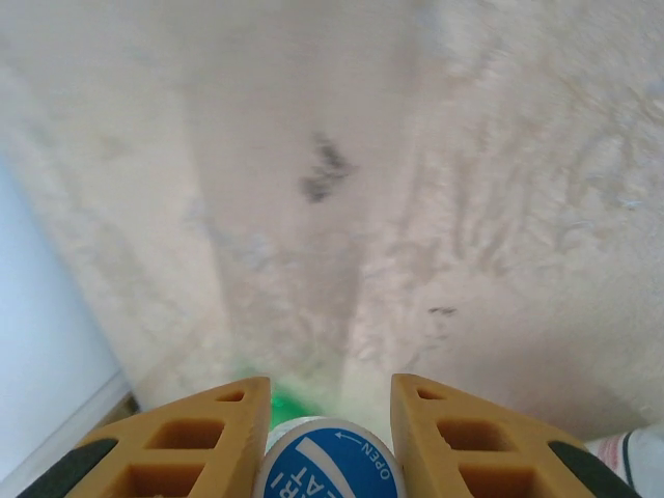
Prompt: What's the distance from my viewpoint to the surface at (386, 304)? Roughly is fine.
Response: 18 cm.

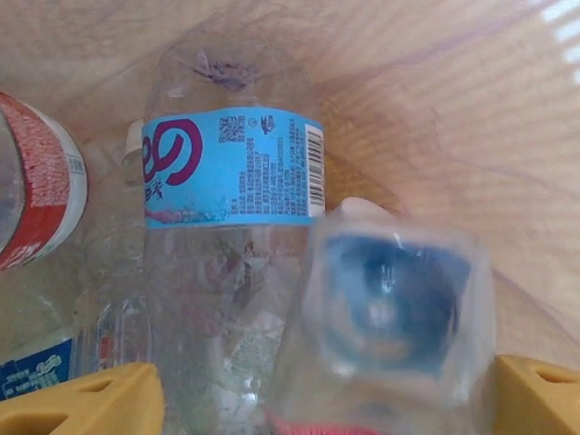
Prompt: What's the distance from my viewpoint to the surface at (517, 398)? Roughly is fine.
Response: 8 cm.

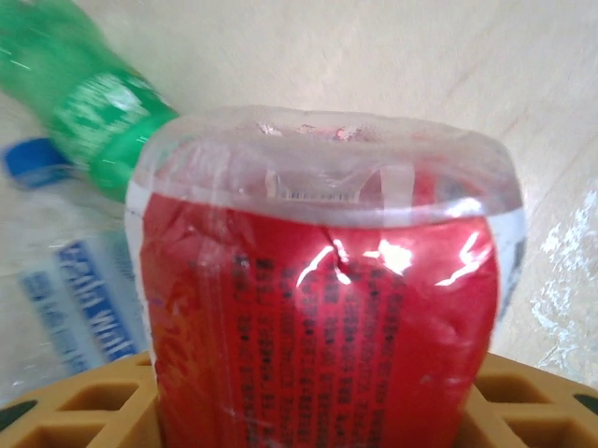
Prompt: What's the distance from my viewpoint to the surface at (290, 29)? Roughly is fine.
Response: 23 cm.

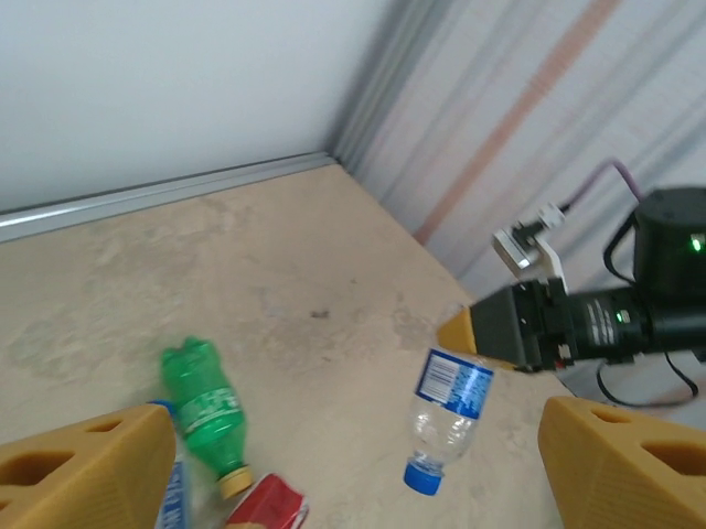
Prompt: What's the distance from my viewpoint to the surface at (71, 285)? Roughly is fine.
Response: 49 cm.

